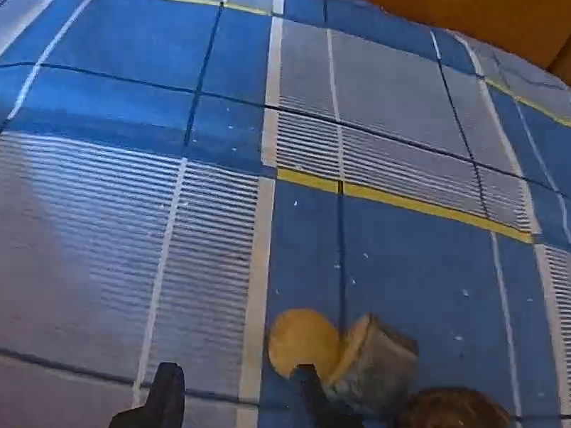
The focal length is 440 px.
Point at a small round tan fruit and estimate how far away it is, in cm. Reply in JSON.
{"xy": [302, 338], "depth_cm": 14.8}
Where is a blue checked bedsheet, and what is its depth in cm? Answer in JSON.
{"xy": [136, 165], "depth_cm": 19.5}
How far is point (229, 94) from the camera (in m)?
0.230
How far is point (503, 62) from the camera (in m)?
0.324
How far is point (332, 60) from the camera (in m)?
0.265
